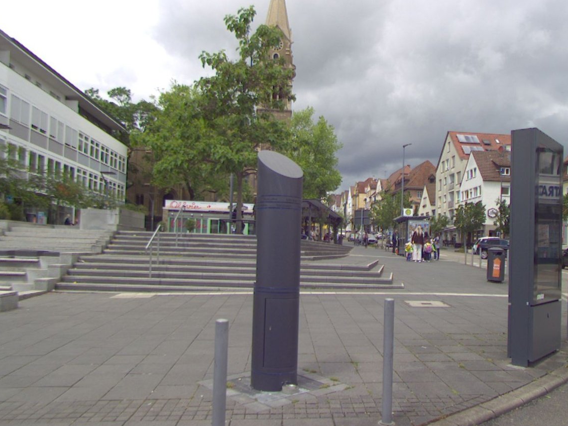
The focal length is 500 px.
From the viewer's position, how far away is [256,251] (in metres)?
16.0

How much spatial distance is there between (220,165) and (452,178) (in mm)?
67857

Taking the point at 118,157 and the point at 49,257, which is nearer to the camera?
the point at 49,257

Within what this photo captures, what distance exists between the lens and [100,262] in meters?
13.8

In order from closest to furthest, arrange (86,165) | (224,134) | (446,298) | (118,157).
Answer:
(446,298), (224,134), (86,165), (118,157)

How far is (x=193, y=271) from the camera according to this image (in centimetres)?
1348

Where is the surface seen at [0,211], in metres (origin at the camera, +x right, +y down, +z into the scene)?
(-14.38, -0.06, 26.34)

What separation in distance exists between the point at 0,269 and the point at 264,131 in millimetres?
10657

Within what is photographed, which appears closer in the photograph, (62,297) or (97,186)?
(62,297)

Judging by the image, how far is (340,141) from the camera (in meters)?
69.6

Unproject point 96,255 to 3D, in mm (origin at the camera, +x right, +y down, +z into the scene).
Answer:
(-5538, 1225, 15117)

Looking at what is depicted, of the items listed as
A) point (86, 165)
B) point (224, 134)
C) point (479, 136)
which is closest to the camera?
point (224, 134)

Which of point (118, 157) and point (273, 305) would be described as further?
point (118, 157)

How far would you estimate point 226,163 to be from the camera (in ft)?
53.9

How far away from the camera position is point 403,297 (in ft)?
36.6

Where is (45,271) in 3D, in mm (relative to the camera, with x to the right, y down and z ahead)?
(-5964, 1413, 12834)

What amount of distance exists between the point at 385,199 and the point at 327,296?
110 feet

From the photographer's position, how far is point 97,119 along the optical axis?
5755 cm

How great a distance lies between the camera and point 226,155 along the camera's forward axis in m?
16.1

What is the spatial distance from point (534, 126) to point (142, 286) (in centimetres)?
978

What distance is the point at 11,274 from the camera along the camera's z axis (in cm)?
1278

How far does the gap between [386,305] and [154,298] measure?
5042 mm

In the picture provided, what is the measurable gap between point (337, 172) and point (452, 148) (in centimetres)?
1949
